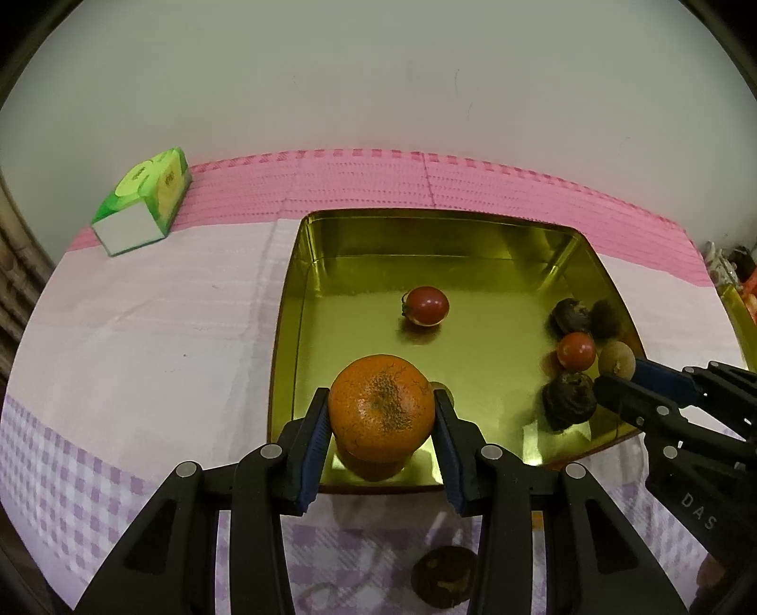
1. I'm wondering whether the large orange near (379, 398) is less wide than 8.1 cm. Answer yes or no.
yes
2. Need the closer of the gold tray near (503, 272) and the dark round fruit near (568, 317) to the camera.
the dark round fruit
